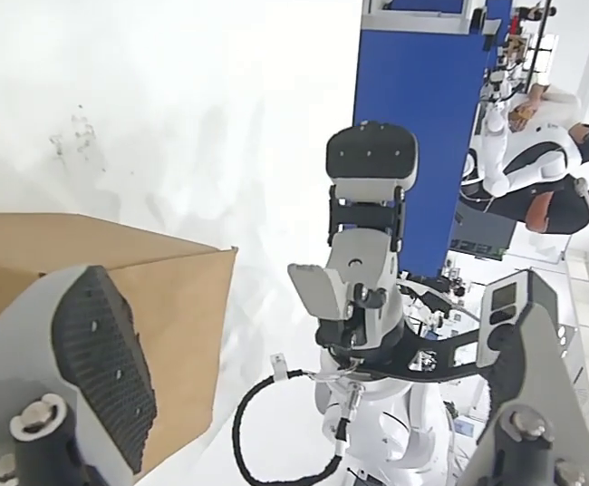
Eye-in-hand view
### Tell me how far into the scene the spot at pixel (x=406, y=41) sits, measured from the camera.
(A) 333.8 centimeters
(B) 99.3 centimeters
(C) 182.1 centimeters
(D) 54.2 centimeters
(B) 99.3 centimeters

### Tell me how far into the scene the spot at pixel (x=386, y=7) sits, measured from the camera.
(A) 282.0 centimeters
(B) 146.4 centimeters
(A) 282.0 centimeters

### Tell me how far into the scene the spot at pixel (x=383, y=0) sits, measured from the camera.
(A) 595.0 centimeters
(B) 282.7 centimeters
(B) 282.7 centimeters

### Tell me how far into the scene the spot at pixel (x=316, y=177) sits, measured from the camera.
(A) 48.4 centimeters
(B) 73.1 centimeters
(A) 48.4 centimeters

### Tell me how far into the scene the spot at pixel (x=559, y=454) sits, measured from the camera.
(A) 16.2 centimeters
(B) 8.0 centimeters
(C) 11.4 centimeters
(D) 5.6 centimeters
(B) 8.0 centimeters

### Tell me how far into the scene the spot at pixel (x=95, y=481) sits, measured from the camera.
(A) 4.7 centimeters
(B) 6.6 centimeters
(B) 6.6 centimeters

